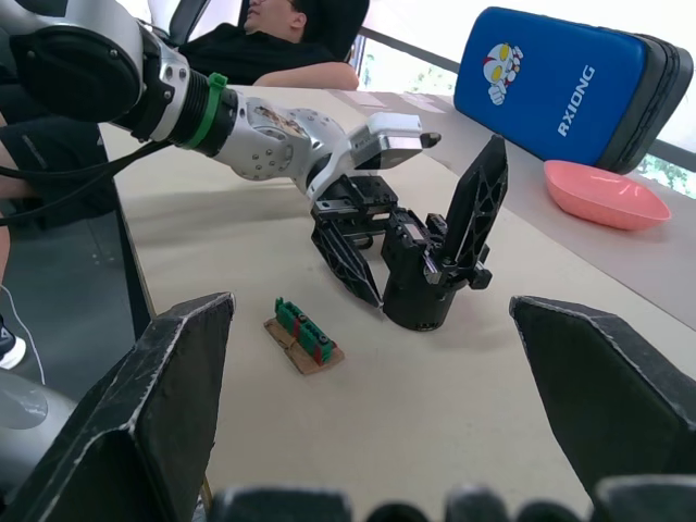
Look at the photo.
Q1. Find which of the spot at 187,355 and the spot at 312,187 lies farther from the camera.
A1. the spot at 312,187

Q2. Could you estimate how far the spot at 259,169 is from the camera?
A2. 36.0 cm

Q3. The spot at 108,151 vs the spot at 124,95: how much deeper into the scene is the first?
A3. 18.0 cm

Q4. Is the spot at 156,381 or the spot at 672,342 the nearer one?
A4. the spot at 156,381

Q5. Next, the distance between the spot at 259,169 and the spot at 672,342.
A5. 36.0 cm

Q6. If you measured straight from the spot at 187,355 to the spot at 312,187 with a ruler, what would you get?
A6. 28.0 cm

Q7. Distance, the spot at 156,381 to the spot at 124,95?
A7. 25.2 cm

